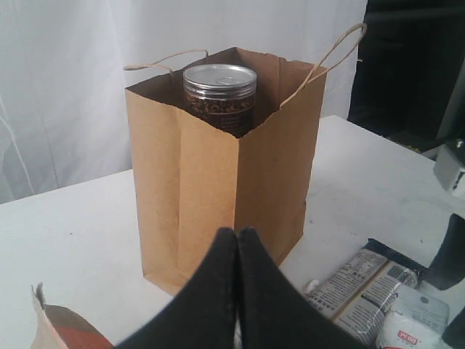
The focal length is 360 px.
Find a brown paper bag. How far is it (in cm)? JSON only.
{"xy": [218, 174], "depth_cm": 31.3}
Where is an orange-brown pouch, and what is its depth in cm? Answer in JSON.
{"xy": [62, 330], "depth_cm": 23.5}
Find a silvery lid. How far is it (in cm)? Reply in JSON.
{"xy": [219, 95], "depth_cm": 33.5}
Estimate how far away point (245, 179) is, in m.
0.317
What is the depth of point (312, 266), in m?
0.513
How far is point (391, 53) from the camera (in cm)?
243.5
